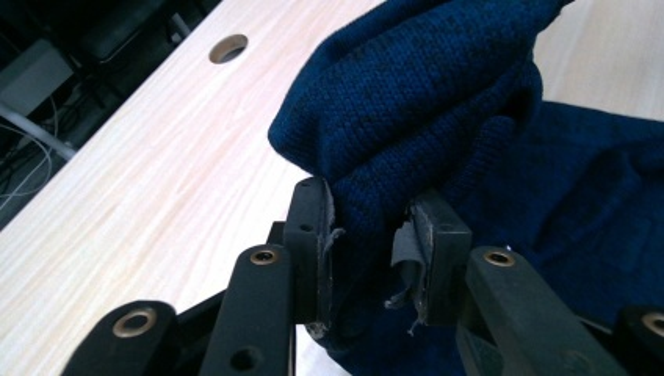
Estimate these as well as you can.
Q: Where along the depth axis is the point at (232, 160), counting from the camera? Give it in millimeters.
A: 294 millimeters
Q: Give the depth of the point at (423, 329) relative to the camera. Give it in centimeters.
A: 17.5 centimeters
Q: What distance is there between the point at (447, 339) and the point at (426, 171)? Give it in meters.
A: 0.116 meters
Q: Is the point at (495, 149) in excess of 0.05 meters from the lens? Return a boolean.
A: true
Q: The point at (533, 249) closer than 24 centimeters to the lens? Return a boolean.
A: true
